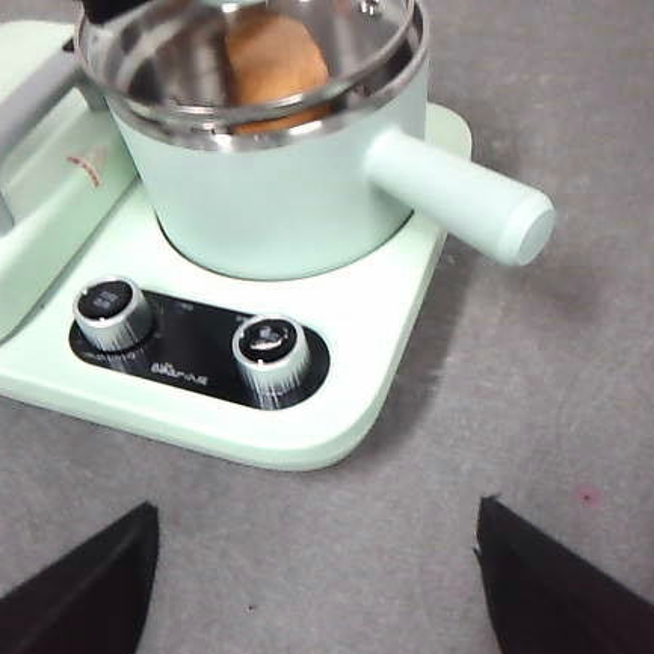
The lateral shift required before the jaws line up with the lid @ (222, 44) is 4.7 centimetres to the left.
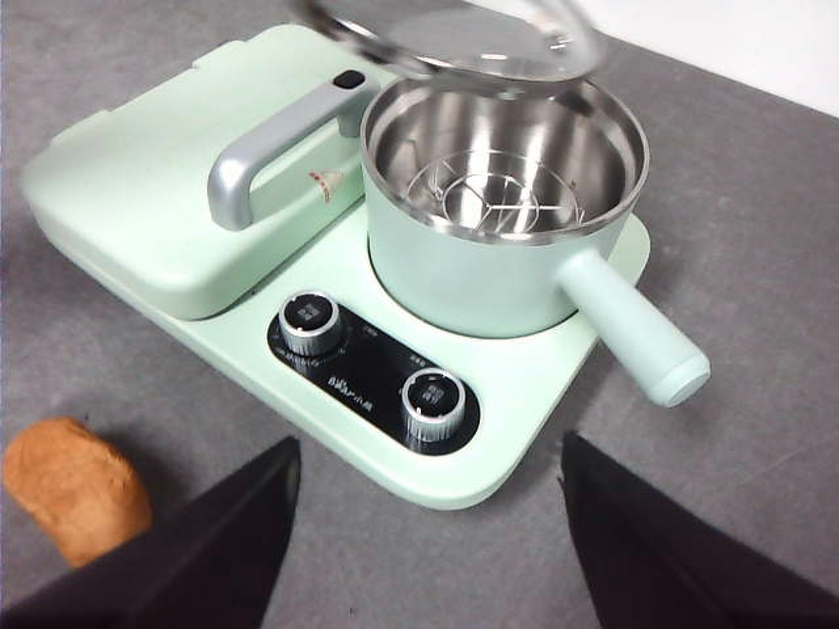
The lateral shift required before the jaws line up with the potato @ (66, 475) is 18.4 centimetres to the left.
